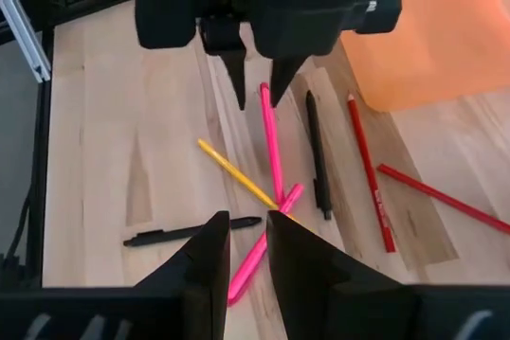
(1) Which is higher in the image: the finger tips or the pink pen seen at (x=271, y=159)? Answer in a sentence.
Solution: The pink pen seen at (x=271, y=159) is higher in the image.
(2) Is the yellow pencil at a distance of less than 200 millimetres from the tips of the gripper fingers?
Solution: no
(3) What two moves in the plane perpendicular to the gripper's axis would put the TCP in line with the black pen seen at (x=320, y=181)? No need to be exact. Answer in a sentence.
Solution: It's 88 millimetres to the right and 63 millimetres down in the gripper's frame.
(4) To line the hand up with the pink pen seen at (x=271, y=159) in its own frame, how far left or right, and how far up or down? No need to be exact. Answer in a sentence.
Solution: The gripper should go 41 millimetres to the right and 48 millimetres down.
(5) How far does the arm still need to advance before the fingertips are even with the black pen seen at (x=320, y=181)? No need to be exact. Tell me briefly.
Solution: 187 millimetres forward.
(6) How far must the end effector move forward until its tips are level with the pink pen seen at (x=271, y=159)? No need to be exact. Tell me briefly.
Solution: The pink pen seen at (x=271, y=159) is 212 millimetres ahead.
